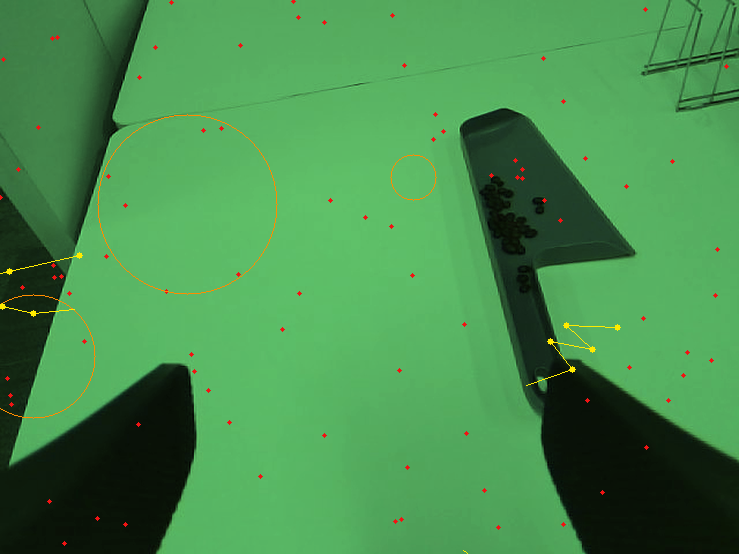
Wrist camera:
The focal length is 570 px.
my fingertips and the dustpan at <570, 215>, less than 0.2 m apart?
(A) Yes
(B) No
(B) No
